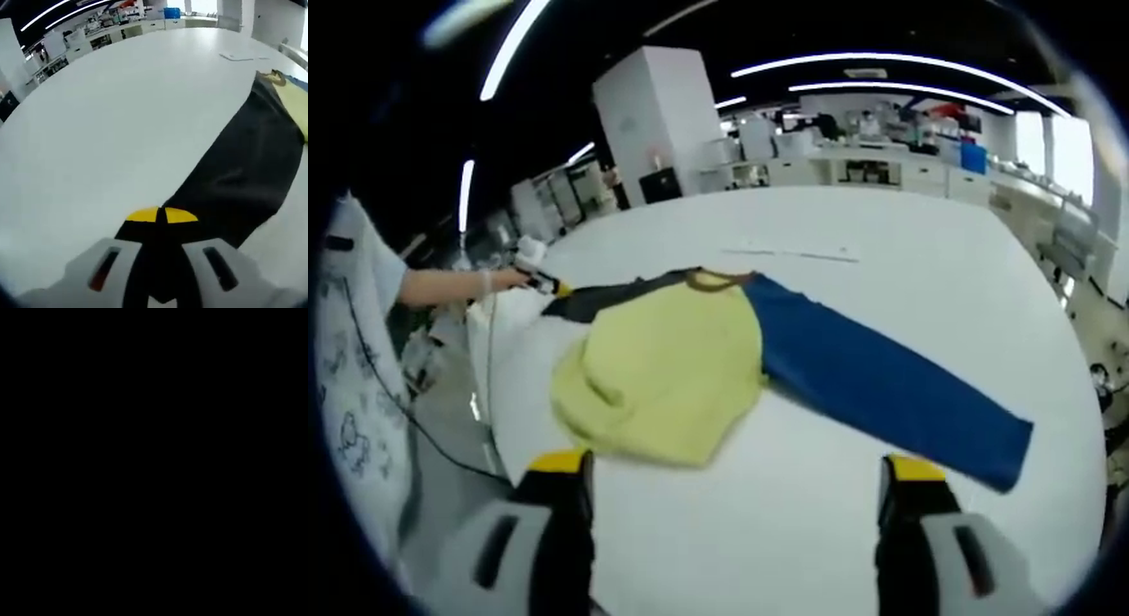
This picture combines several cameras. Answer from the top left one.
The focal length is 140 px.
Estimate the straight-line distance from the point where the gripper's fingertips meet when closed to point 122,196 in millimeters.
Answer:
41

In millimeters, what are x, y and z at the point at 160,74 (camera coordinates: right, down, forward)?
(13, -170, 252)

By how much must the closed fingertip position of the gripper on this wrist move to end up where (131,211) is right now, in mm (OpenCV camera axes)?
(-26, 13, 6)

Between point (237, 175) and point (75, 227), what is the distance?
0.199 m

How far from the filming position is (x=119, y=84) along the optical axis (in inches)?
10.05

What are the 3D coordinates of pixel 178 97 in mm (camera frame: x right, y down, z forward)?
(39, -91, 203)

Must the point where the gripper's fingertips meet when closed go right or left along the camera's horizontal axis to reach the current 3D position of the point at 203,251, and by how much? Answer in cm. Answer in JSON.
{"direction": "right", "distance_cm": 2.2}

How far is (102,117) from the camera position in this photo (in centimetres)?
21.0

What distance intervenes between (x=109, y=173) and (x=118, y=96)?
0.152 m

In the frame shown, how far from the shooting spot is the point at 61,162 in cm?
18.0

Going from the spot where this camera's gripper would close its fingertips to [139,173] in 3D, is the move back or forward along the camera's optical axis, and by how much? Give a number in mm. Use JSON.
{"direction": "forward", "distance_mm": 25}

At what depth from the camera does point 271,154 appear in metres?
0.125

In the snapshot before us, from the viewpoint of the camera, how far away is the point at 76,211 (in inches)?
5.44

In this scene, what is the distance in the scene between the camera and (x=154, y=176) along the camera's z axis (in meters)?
0.147

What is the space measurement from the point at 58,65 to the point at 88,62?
7.229 feet

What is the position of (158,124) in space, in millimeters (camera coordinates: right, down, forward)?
(6, -41, 181)

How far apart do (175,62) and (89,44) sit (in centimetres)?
187.8

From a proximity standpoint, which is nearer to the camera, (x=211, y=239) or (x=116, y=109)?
(x=211, y=239)

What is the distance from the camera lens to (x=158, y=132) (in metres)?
0.174

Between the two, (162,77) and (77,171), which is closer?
(77,171)

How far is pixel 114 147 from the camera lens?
0.571 feet

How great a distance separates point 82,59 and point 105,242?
2.494 feet

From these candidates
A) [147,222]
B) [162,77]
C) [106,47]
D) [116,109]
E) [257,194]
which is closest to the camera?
[147,222]

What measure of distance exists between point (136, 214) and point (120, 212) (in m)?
0.042

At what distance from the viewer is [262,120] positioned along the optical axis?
0.498ft

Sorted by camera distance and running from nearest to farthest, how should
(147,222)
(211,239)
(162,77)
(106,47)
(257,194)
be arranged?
1. (211,239)
2. (147,222)
3. (257,194)
4. (162,77)
5. (106,47)

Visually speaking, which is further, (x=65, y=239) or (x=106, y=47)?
(x=106, y=47)
